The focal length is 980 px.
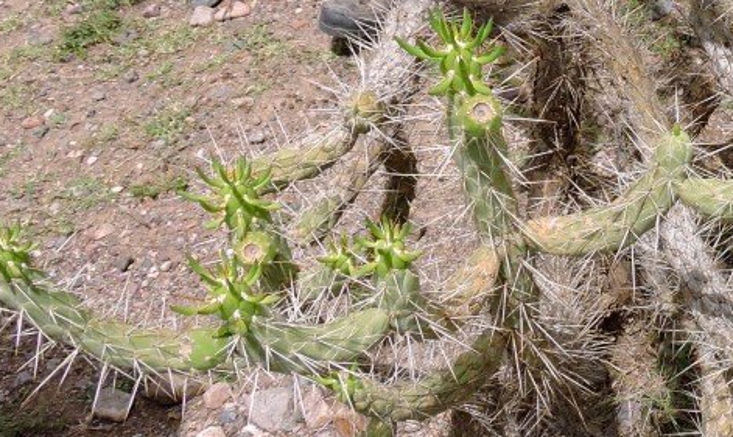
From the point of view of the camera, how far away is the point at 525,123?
2.23 m

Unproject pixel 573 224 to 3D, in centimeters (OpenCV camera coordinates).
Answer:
(32, 1, 152)

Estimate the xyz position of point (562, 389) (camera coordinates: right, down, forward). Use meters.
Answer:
(0.42, 0.36, 2.07)

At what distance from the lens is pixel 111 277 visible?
10.7ft

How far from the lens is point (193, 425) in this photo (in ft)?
9.29

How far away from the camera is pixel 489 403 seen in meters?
2.07

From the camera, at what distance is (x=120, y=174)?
3.57m

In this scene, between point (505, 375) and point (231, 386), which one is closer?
point (505, 375)

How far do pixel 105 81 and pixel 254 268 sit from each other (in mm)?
2934

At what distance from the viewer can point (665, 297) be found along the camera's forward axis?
2.33 m

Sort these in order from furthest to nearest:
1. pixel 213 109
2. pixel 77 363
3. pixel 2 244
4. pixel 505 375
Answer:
pixel 213 109 → pixel 77 363 → pixel 505 375 → pixel 2 244

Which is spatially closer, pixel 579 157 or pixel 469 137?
pixel 469 137

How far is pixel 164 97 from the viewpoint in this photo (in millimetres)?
3806

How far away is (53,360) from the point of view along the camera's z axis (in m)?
3.09

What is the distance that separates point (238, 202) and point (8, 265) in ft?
1.00

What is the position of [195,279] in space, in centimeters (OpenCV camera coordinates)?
(-56, 20, 319)

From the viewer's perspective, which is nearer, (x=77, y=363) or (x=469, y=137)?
(x=469, y=137)

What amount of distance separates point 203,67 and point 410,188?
6.08 ft

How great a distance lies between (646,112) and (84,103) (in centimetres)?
250

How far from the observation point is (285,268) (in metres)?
1.57

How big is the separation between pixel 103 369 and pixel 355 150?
870 millimetres

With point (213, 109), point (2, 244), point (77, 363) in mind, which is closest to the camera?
point (2, 244)

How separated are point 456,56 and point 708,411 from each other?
129 centimetres
